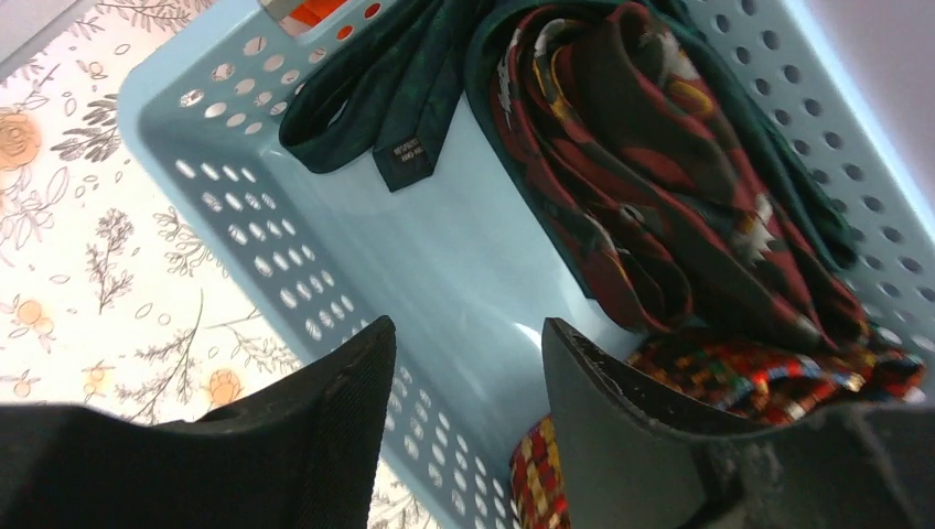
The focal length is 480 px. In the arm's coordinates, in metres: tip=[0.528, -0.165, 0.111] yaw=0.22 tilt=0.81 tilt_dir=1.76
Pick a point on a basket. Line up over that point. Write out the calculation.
Basket: at (433, 254)
Going straight down, the gripper lands at: (466, 292)
Error right in the image: about -0.017 m
Error up in the image: about 0.020 m
Image right, in the arm's axes = (cos(yaw), sin(yaw)) = (cos(0.22), sin(0.22)) = (0.976, 0.218)
Image up, in the arm's axes = (-sin(yaw), cos(yaw)) = (-0.218, 0.976)
Move = error right * image right + error up * image up = -0.017 * (0.976, 0.218) + 0.020 * (-0.218, 0.976) = (-0.021, 0.016) m
New position = tip + move = (0.528, -0.165) + (-0.021, 0.016) = (0.507, -0.149) m
Distance to move = sqrt((-0.021)^2 + 0.016^2) = 0.026 m
Lined up already (within 0.02 m)? 0.026 >= 0.02, so no
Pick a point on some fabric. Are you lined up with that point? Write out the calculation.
Fabric: at (375, 101)
Going straight down, the gripper lands at: (466, 292)
Error right in the image: about -0.043 m
Error up in the image: about 0.093 m
Image right, in the arm's axes = (cos(yaw), sin(yaw)) = (cos(0.22), sin(0.22)) = (0.976, 0.218)
Image up, in the arm's axes = (-sin(yaw), cos(yaw)) = (-0.218, 0.976)
Move = error right * image right + error up * image up = -0.043 * (0.976, 0.218) + 0.093 * (-0.218, 0.976) = (-0.062, 0.081) m
New position = tip + move = (0.528, -0.165) + (-0.062, 0.081) = (0.466, -0.084) m
Distance to move = sqrt((-0.062)^2 + 0.081^2) = 0.102 m
Lined up (within 0.02 m)? 0.102 >= 0.02, so no
